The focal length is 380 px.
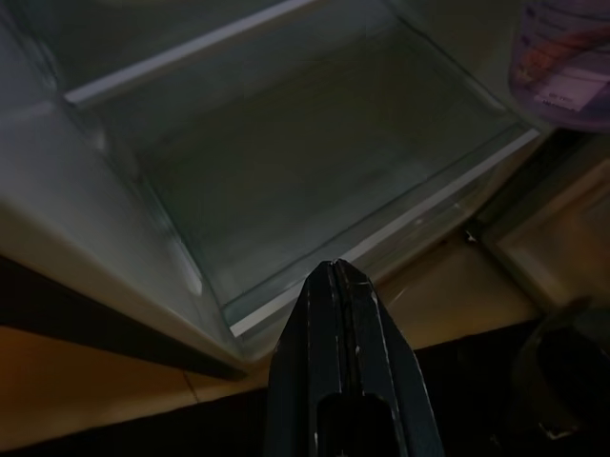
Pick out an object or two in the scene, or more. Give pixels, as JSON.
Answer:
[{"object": "clear drawer", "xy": [287, 153]}]

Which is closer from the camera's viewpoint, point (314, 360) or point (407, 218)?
point (314, 360)

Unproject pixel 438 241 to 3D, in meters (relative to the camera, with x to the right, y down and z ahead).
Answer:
(0.232, 0.021, 0.663)

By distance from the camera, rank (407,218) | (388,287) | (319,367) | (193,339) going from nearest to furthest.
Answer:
1. (319,367)
2. (193,339)
3. (407,218)
4. (388,287)

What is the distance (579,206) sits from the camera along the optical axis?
0.474 meters

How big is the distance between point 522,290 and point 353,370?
715mm

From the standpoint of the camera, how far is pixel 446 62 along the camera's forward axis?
1.720 ft

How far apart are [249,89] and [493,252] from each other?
482 millimetres

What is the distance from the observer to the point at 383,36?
0.559m

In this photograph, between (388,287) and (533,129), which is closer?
(533,129)

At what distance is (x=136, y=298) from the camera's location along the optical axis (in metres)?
0.179

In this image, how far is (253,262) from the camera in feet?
1.946

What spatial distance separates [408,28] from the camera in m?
0.548

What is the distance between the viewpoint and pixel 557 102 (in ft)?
0.700

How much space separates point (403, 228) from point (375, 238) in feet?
0.113

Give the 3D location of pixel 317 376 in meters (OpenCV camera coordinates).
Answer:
(0.002, 0.026, 0.068)

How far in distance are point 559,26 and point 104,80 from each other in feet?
0.837

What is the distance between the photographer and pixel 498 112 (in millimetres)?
492
